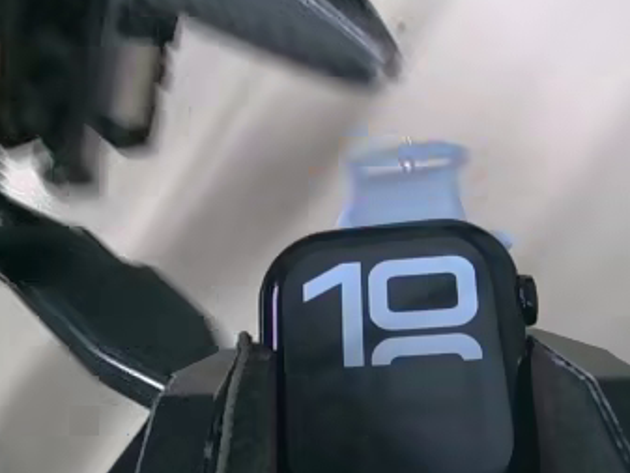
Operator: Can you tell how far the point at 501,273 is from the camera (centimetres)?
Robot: 9.9 centimetres
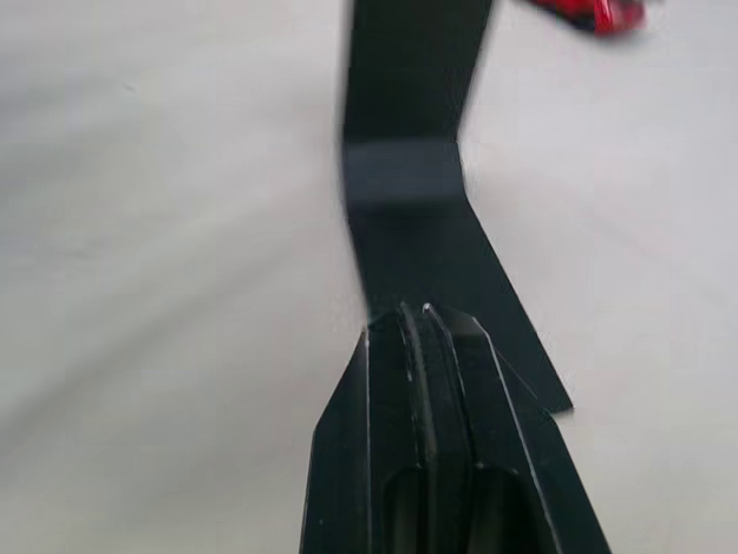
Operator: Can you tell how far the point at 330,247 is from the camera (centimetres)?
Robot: 17.8 centimetres
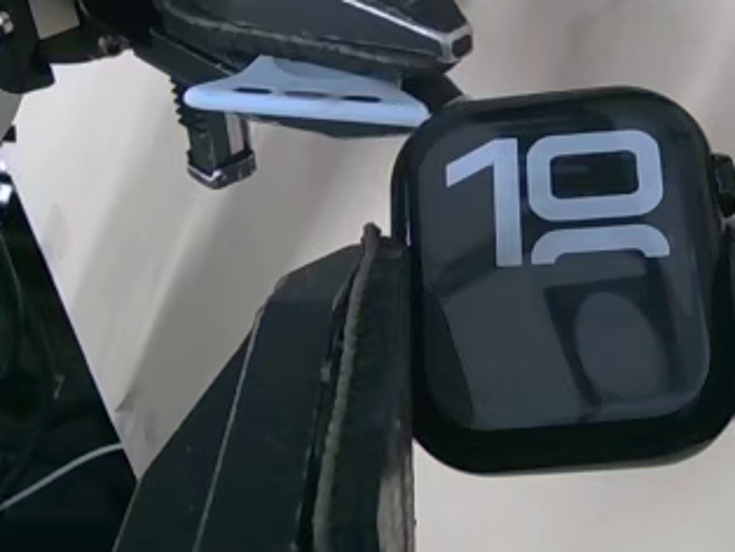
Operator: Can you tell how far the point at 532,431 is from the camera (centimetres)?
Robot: 8.9 centimetres
